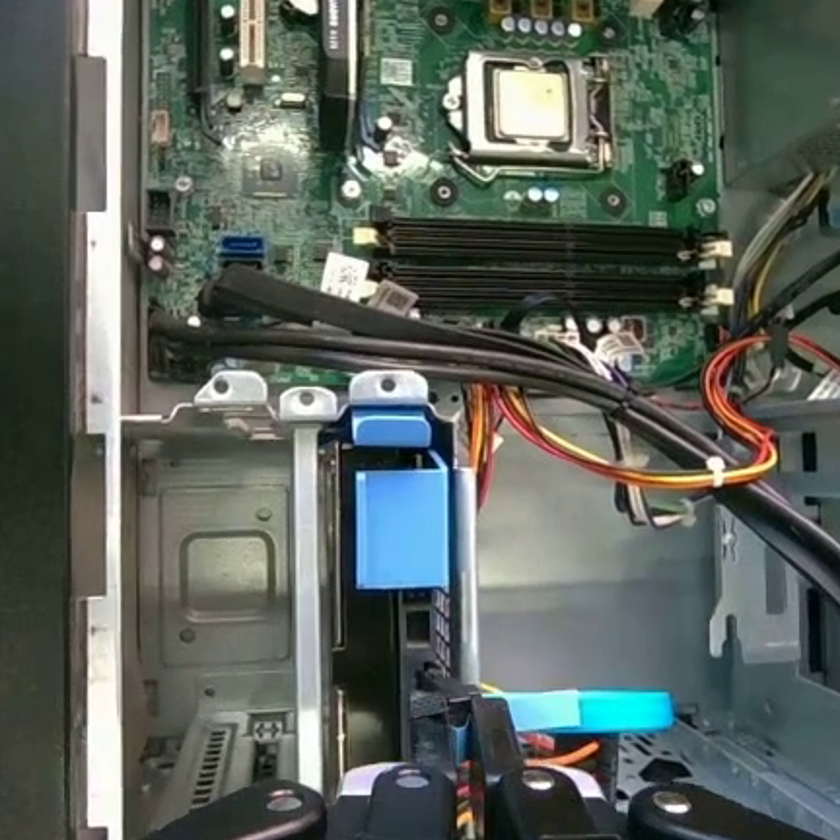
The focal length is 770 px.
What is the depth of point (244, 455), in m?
0.32
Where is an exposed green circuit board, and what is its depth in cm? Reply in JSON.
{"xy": [255, 175], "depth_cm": 30.8}
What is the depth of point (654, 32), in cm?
34.1
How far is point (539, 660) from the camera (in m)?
0.33
